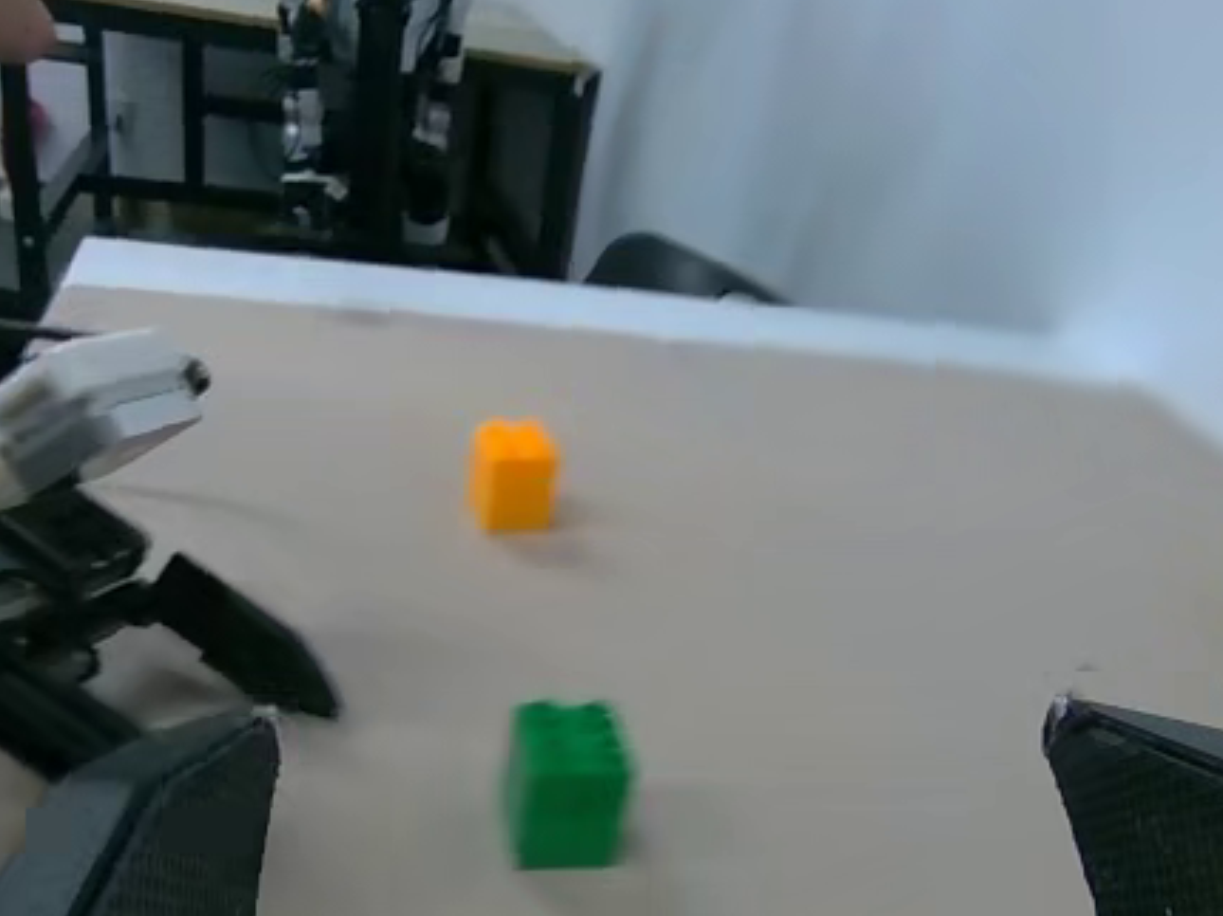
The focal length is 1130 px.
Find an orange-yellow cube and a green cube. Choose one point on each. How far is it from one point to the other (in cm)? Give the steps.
Orange-yellow cube: pixel (516, 473), depth ≈ 47.0 cm
Green cube: pixel (567, 783), depth ≈ 30.3 cm
Difference across the image ≈ 10.8 cm
Depth difference = 47.0 − 30.3 = 16.7 cm
Total distance = √(difference across the image² + depth difference²) = √(10.8² + 16.7²) = 19.9 cm
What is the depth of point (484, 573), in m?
0.457
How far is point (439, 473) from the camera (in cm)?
52.4
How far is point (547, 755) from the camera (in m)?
0.304
